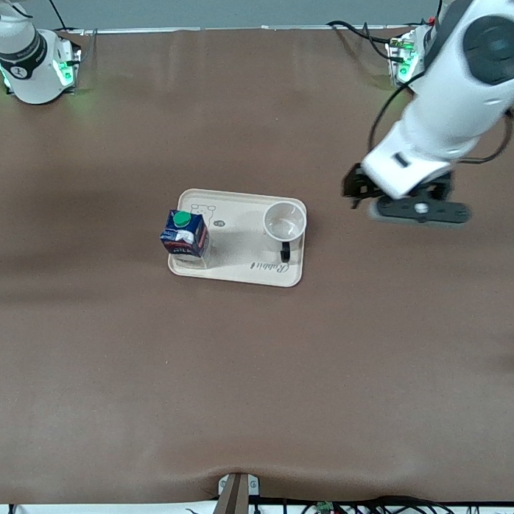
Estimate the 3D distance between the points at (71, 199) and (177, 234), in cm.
41.0
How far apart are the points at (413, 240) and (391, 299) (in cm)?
15.7
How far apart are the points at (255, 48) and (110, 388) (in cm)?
95.1
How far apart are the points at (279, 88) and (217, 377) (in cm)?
75.3
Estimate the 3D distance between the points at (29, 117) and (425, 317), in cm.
109.9
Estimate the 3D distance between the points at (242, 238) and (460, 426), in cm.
60.5
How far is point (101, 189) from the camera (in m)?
1.194
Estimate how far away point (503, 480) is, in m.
0.949
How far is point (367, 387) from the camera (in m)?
1.013
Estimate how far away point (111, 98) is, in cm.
128.7
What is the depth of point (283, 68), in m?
1.299
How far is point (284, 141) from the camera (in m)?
1.231
